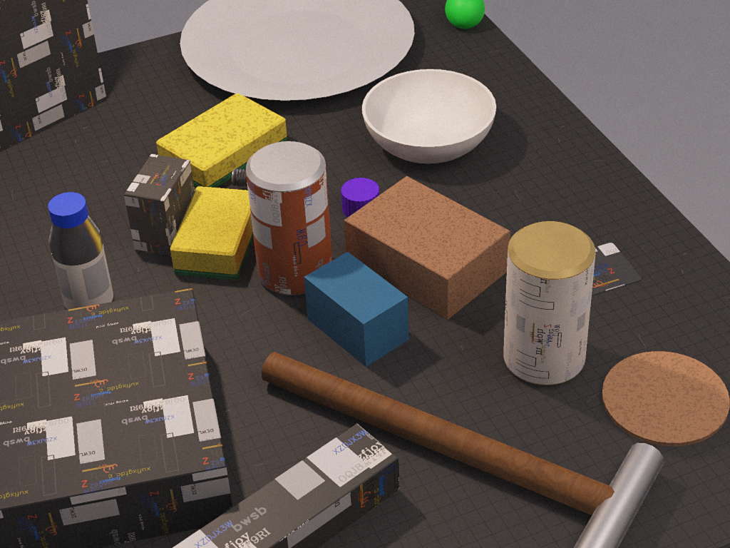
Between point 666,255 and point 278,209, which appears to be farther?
point 666,255

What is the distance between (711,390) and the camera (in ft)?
3.606

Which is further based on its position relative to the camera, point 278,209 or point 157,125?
point 157,125

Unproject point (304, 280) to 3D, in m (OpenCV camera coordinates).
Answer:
(-0.052, 0.006, 1.191)

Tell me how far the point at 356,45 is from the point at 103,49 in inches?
73.72

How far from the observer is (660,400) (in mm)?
1093

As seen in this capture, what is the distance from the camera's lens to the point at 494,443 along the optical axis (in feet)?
3.407

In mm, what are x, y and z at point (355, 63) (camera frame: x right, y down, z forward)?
(-10, -221, 1465)

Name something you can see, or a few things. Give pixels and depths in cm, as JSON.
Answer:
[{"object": "can", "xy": [547, 302], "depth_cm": 105.0}, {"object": "coaster", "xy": [665, 399], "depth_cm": 109.4}]

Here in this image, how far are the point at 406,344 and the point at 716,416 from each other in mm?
255

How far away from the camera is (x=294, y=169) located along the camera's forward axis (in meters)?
1.138

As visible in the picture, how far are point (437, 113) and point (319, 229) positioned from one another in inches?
10.79

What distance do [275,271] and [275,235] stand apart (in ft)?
0.137

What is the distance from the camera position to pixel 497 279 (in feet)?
3.975

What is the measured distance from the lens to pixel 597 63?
3.124 meters

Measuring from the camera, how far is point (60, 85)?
138.8 cm

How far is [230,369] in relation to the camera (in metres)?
1.142

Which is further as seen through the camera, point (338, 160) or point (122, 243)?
point (338, 160)
